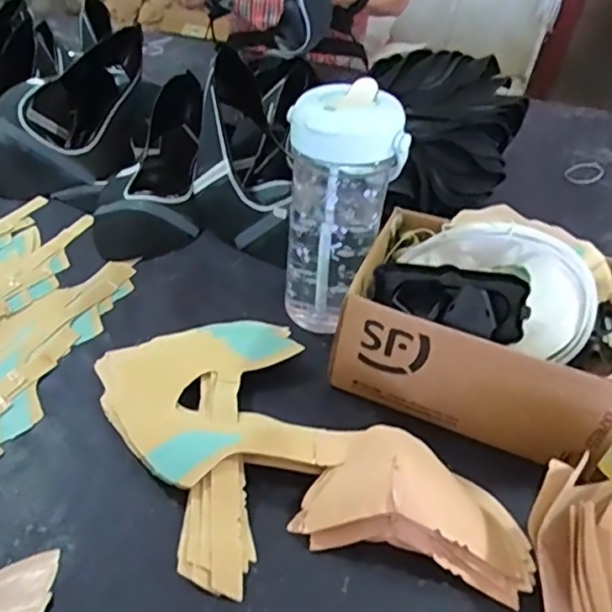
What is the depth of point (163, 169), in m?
0.66
